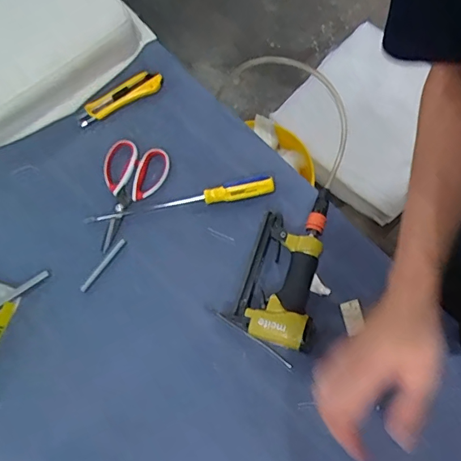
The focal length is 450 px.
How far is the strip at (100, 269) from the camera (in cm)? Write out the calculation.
Edges: (124, 239), (82, 292)
True span across the line of sight ≈ 10.8 cm
Span in the image = √((124 - 82)² + (292 - 239)²) = 68 px
Depth = focal length × true span / span in the image = 450 × 10.8 / 68 = 71.5 cm
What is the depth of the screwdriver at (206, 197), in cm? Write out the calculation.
Edges: (87, 223), (273, 179)
True span across the line of sight ≈ 31.4 cm
Span in the image = √((273 - 87)² + (223 - 179)²) = 191 px
Depth = focal length × true span / span in the image = 450 × 31.4 / 191 = 74.0 cm
